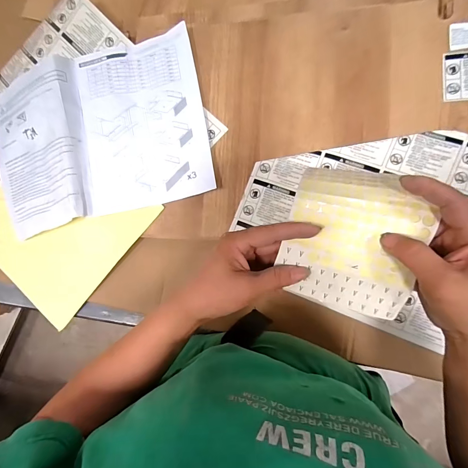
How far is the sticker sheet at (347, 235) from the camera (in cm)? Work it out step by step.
Endpoints: (294, 197), (432, 240)
True size ≈ 14.6 cm
Size in the image = √((432 - 294)² + (240 - 197)²) = 145 px
Focal length ≈ 290 px
Distance = focal length × true size / size in the image = 290 × 14.6 / 145 = 29.2 cm
